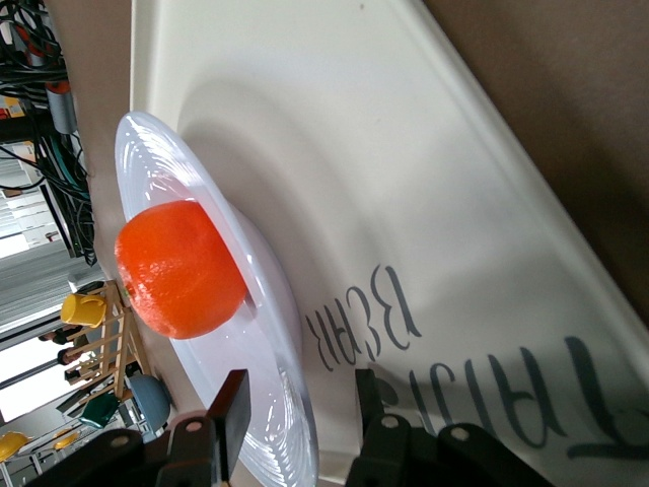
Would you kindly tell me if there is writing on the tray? Yes, dark lettering
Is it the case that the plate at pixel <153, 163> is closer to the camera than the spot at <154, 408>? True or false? true
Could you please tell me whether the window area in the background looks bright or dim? Bright
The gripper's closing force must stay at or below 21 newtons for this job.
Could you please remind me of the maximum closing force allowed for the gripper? The maximum closing force allowed is 21 newtons.
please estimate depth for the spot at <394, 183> It's roughly 119 mm from the lens.
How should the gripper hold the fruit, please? Gently, without squeezing it
